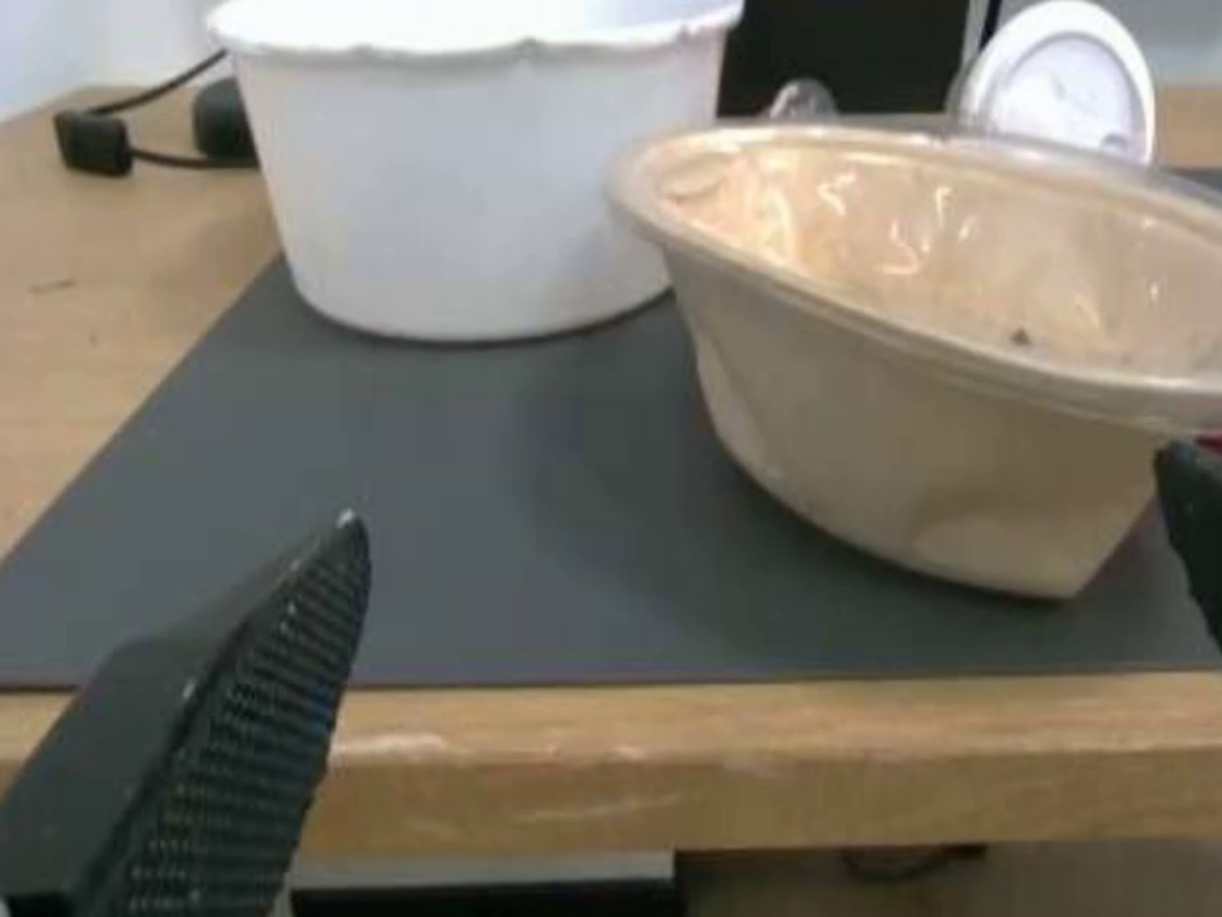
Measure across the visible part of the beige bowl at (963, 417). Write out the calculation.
Physical size ≈ 13.4 cm
Edge pixels: (933, 571), (1019, 143)
Size in the image = √((1019 − 933)² + (571 − 143)²) = 437 px
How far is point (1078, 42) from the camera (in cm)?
43.0
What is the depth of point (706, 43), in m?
0.379
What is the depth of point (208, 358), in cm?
38.3
